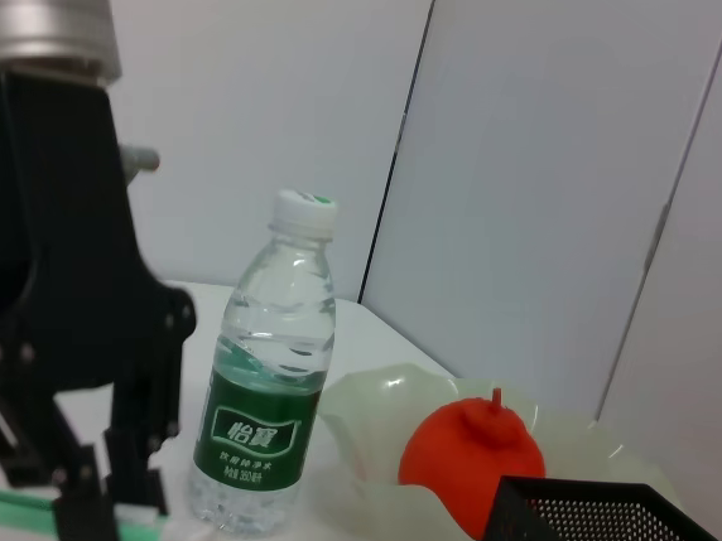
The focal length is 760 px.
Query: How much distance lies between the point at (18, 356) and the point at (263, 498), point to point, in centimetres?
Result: About 20.2 centimeters
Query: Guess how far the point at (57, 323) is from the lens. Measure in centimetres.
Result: About 23.0 centimeters
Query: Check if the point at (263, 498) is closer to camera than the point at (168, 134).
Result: Yes
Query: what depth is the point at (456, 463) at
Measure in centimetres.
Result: About 44.1 centimeters
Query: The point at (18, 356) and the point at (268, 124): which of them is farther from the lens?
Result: The point at (268, 124)
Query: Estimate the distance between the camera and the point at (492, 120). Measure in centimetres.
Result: About 73.5 centimeters
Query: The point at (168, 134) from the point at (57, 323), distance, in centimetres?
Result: About 58.4 centimeters
